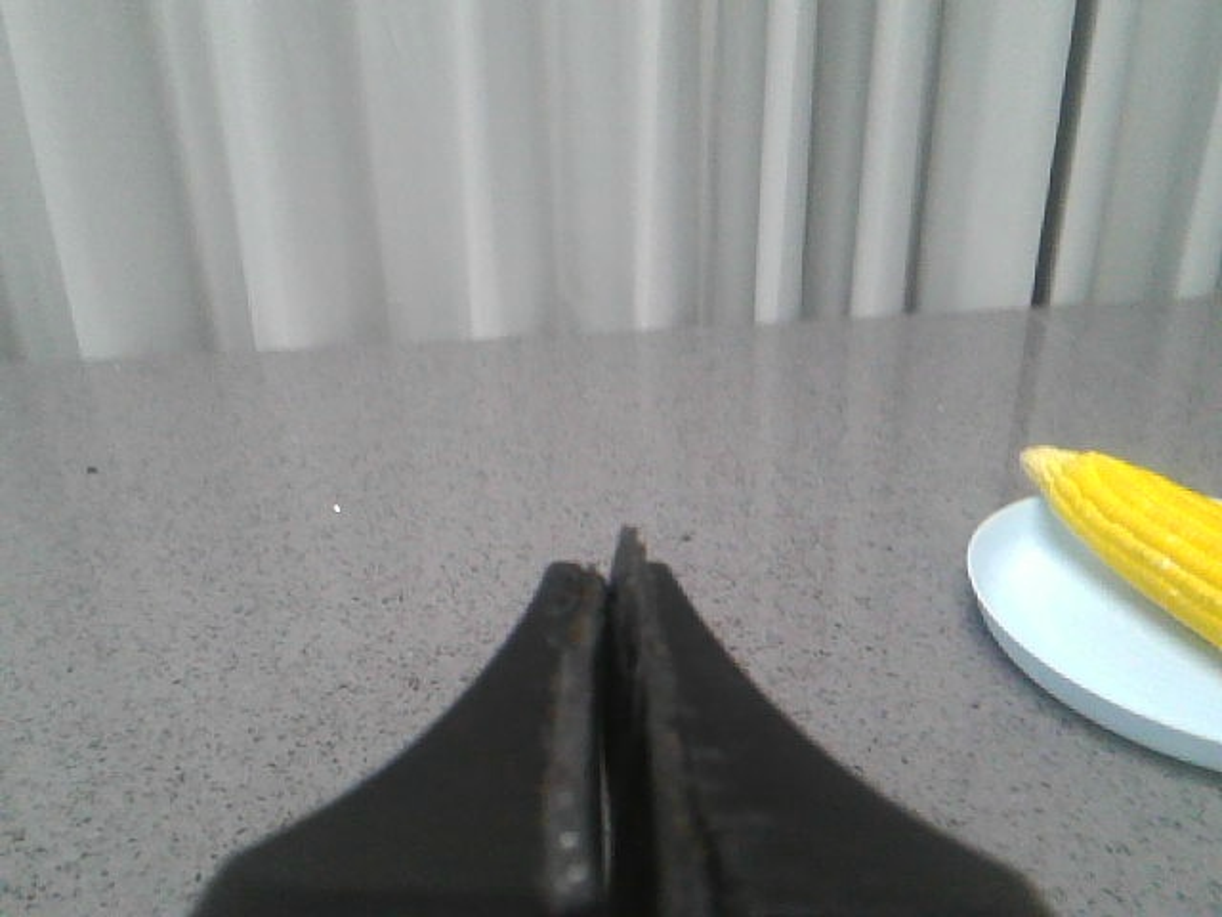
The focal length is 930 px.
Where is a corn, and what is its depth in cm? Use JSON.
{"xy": [1156, 530], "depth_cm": 38.3}
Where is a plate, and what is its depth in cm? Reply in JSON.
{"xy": [1093, 640], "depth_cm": 38.1}
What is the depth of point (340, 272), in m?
0.753
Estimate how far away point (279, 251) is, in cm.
72.6
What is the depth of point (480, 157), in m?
0.715
